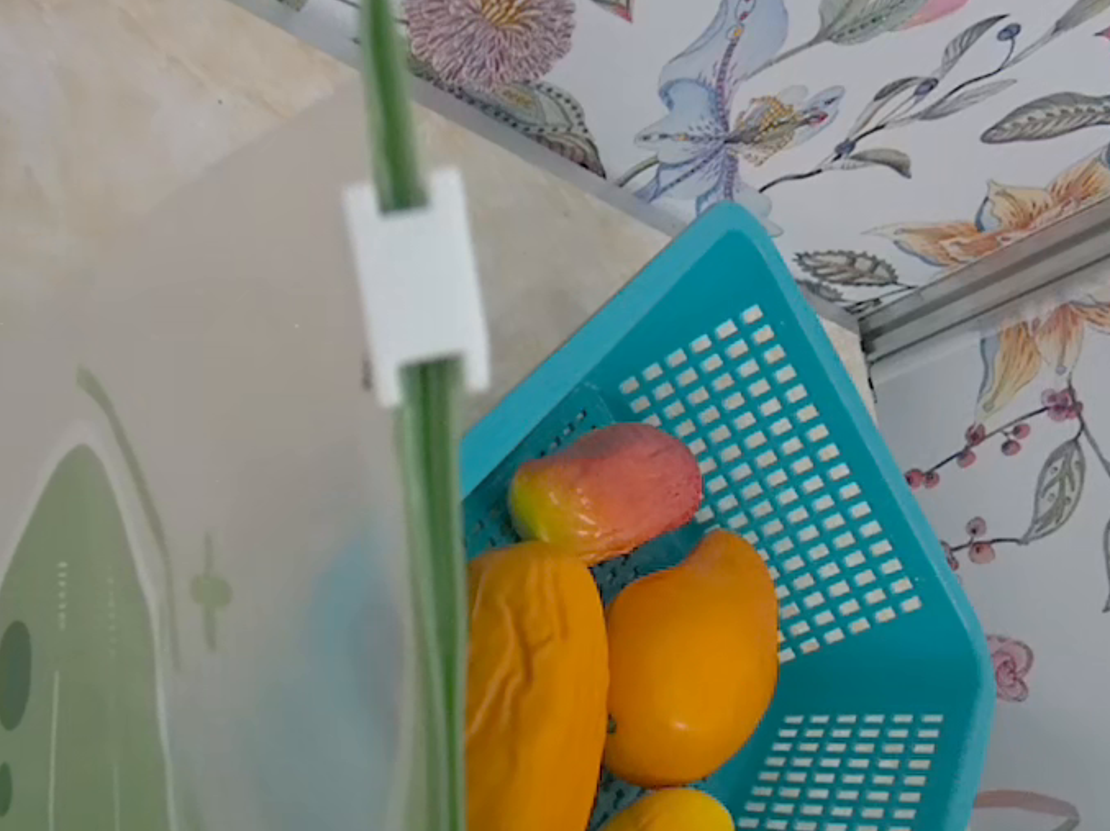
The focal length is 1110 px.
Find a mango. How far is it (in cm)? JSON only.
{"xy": [614, 485], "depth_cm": 46.9}
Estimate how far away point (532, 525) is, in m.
0.46
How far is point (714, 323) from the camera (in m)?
0.53
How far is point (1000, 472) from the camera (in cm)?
81.5
